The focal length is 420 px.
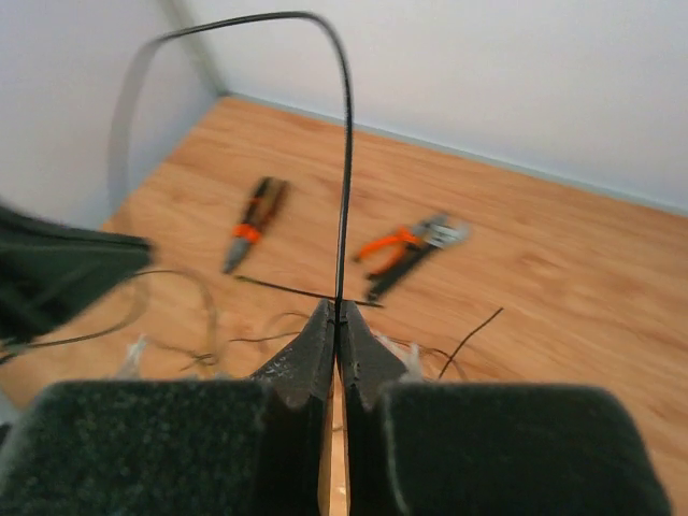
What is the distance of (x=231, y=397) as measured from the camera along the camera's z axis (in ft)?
0.109

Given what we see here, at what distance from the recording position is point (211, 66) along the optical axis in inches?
36.56

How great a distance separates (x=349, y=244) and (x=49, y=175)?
55.9 centimetres

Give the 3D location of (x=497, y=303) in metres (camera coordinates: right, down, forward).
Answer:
(0.213, 0.066, 0.569)

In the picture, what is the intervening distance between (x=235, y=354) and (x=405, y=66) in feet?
1.690

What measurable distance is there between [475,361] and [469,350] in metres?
0.016

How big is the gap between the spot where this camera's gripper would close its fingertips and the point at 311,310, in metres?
0.480

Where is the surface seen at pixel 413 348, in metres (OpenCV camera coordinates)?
(0.095, 0.124, 0.552)

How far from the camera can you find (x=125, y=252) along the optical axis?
28.6 cm

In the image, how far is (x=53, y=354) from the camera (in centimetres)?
68.0

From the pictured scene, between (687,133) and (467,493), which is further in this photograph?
(687,133)

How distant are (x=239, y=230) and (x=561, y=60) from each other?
531mm

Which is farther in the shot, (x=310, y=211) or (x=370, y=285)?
(x=310, y=211)

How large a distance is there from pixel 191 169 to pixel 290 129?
217 millimetres

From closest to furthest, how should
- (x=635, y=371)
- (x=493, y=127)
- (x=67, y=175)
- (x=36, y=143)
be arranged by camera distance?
(x=635, y=371), (x=493, y=127), (x=36, y=143), (x=67, y=175)

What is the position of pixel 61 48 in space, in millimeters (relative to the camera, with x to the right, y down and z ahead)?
(-469, -347, 695)

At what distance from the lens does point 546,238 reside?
0.604m

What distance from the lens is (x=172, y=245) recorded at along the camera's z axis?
0.750 meters

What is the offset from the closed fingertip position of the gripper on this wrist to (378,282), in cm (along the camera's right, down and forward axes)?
(6.2, 2.0, 46.6)

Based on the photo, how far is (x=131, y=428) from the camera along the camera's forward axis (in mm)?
32

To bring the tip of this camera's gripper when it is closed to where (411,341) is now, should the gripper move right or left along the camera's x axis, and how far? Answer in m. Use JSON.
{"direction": "right", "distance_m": 0.101}

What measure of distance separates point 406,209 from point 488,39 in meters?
0.265

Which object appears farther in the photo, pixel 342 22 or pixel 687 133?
pixel 342 22

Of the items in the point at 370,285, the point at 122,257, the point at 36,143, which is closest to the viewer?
the point at 122,257

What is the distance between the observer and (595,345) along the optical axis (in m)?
0.514

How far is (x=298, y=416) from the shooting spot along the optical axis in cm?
4.3

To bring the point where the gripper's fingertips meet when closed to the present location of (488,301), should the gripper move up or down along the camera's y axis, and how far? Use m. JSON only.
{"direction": "down", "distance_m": 0.044}
